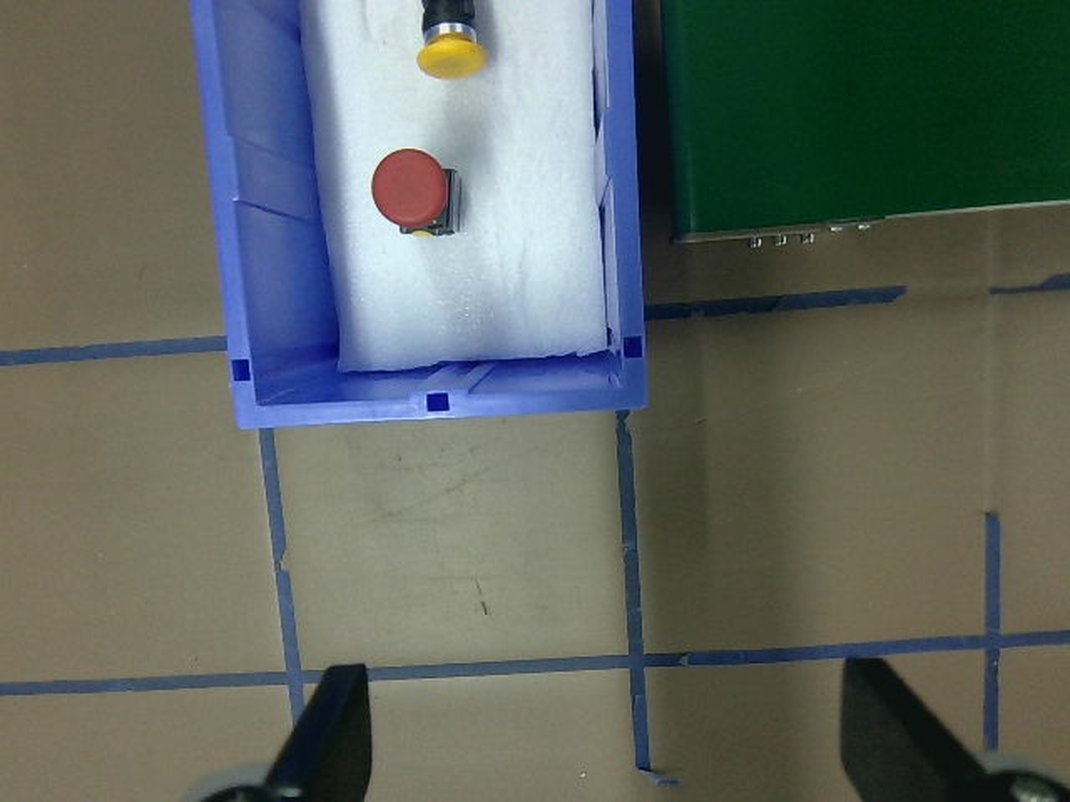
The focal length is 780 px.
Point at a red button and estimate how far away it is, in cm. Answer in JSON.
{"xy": [410, 191], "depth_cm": 39.7}
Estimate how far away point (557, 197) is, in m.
0.472
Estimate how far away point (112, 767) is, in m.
0.591
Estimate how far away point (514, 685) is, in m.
0.561
